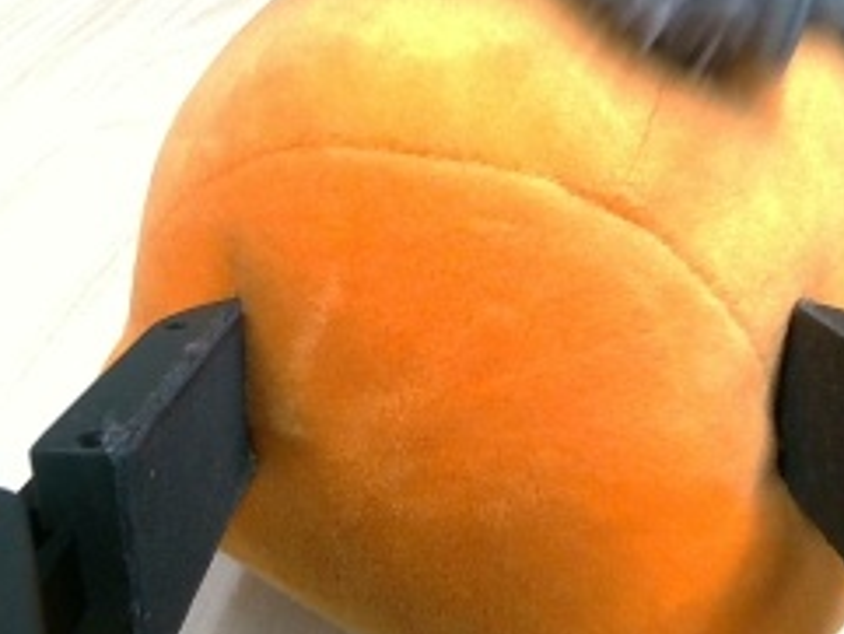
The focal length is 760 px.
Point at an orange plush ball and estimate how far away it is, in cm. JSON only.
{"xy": [509, 387], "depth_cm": 8.3}
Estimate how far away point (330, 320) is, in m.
0.088
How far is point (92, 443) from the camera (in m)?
0.067
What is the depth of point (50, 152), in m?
0.213
